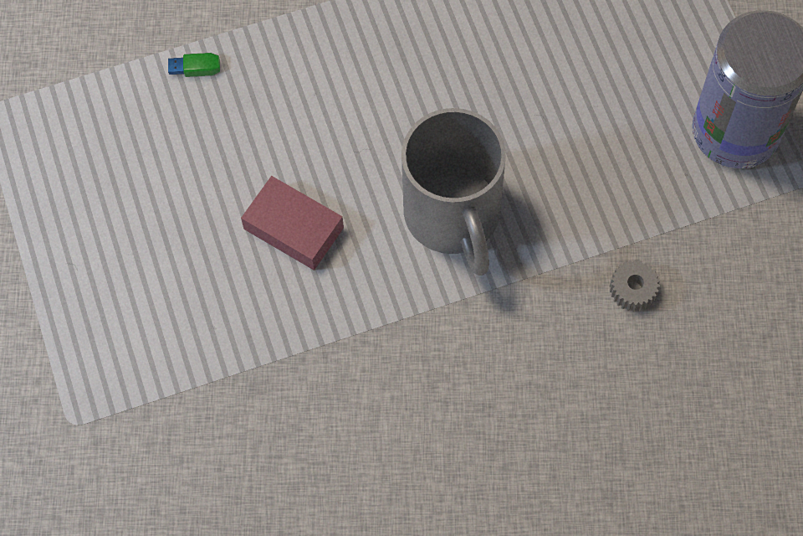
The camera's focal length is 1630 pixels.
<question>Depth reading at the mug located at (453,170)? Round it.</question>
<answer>I'd say 4 ft.</answer>
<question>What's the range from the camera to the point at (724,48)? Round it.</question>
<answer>Somewhere near 4 ft.</answer>
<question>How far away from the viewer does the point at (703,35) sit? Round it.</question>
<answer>4 ft or so.</answer>
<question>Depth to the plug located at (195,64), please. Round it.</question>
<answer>Depth: 4 ft.</answer>
